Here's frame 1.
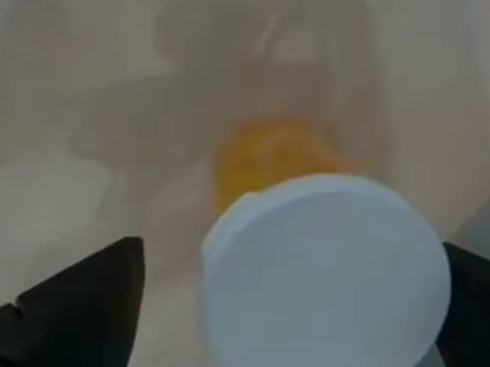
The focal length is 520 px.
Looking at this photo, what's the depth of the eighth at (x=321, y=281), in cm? 9.0
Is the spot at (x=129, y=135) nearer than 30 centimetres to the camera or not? Yes.
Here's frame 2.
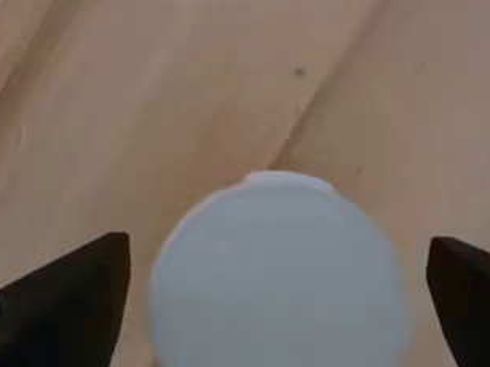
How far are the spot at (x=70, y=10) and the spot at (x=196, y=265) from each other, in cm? 10.2
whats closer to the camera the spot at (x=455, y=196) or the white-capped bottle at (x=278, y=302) white-capped bottle at (x=278, y=302)
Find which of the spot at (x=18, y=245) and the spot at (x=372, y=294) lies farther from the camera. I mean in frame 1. spot at (x=18, y=245)
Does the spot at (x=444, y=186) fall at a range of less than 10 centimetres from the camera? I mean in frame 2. No.
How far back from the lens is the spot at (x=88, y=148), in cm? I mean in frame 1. 15.9
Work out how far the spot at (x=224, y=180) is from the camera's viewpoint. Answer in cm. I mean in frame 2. 15.9
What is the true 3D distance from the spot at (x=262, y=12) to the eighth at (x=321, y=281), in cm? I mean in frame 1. 9.1
